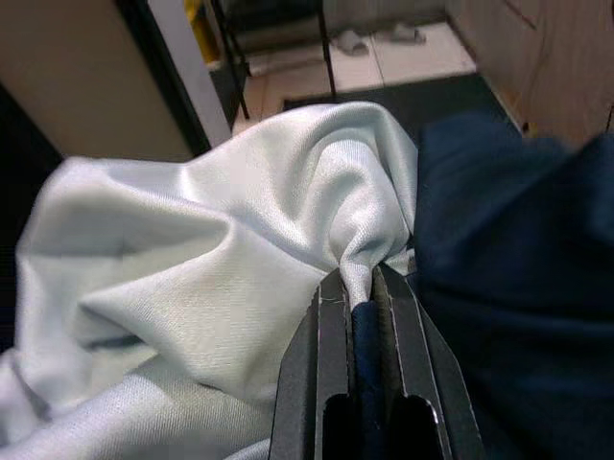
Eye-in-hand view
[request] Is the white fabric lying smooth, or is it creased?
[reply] Creased and bunched up
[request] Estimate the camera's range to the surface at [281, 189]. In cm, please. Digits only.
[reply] 11.8
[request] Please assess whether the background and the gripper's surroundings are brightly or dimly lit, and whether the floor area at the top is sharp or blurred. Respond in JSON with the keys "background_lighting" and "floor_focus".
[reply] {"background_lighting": "dim", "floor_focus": "blurred"}
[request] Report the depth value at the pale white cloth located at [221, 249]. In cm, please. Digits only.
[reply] 9.5
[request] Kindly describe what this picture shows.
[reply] The picture shows a dark gripper pinching fabric, with white material on the left and dark navy material on the right, above a blurred indoor floor with a dark mat and some footwear.
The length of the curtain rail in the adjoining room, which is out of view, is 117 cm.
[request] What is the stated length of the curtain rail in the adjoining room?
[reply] The stated length of the curtain rail is 117 cm.
